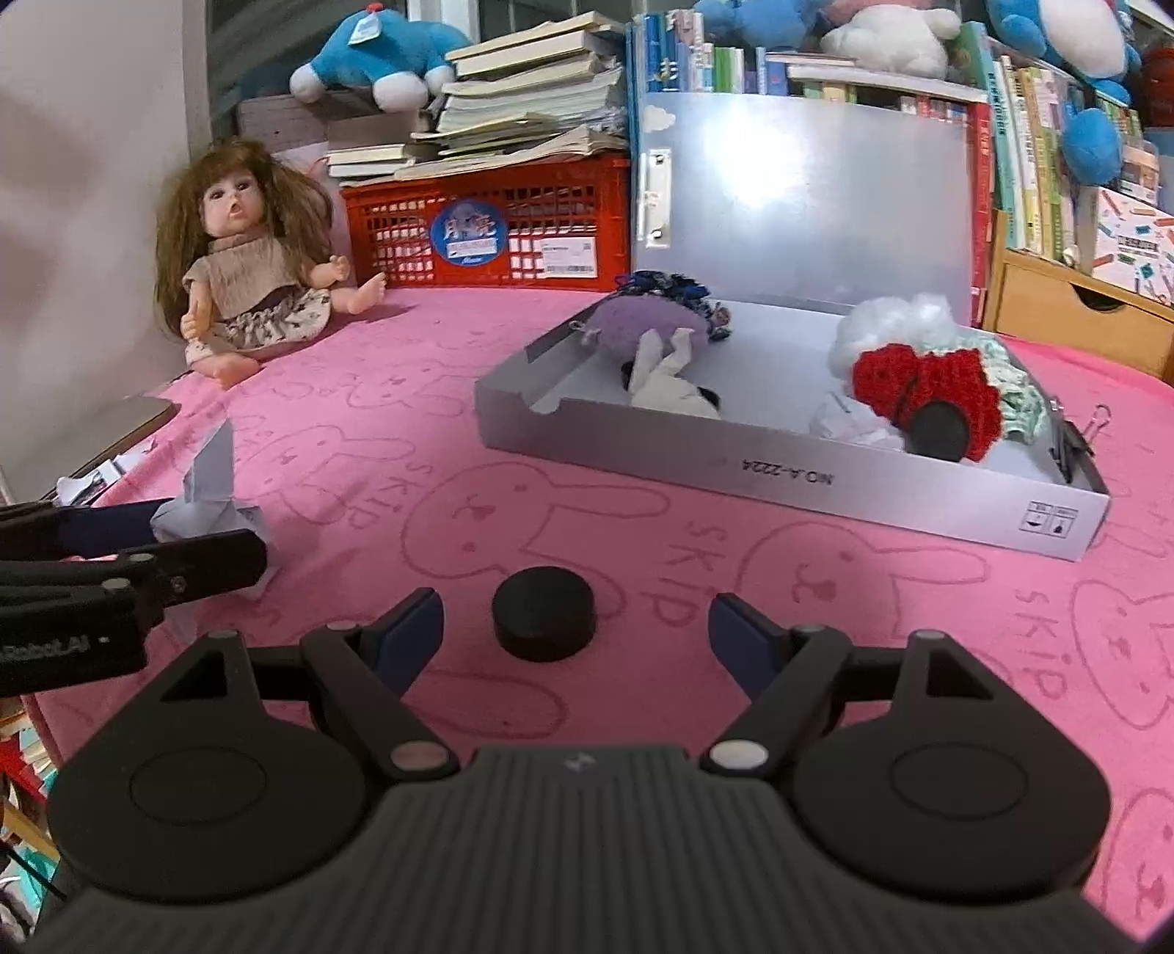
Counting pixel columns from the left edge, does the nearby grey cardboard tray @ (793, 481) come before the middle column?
no
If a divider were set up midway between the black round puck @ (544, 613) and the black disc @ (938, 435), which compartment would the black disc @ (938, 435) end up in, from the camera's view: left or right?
right
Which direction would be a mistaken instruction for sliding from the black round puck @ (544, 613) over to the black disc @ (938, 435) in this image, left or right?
left
